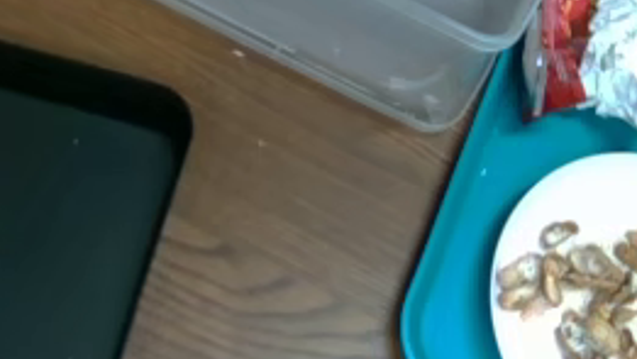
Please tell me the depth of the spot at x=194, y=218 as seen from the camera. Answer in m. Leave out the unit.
0.434
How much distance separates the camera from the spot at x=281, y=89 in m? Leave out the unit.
0.471
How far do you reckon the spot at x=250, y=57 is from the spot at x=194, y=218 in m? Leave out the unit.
0.106
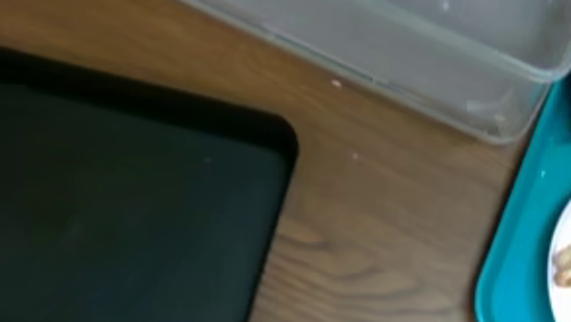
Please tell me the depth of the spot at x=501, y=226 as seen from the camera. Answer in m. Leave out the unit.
0.413
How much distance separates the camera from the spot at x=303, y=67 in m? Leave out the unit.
0.477
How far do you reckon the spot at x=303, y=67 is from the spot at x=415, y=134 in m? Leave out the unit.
0.096
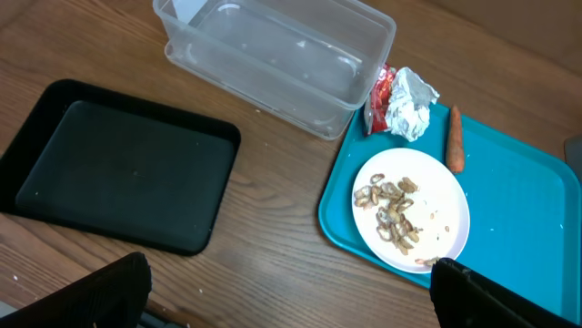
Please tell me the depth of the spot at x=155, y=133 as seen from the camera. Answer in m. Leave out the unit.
0.430
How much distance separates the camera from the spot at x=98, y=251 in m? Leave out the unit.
0.368
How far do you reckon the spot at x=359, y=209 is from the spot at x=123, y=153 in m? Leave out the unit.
0.348
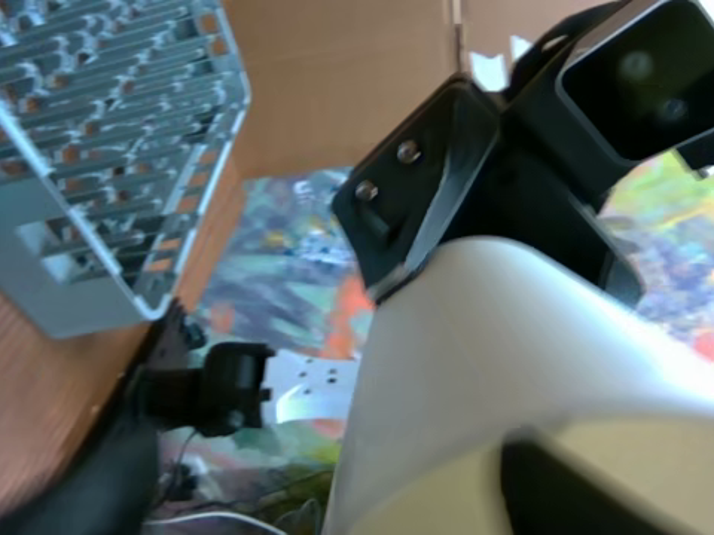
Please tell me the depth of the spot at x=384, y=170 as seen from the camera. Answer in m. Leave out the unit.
0.166
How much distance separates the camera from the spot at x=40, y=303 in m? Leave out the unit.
0.390
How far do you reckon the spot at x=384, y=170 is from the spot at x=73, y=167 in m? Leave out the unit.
0.389
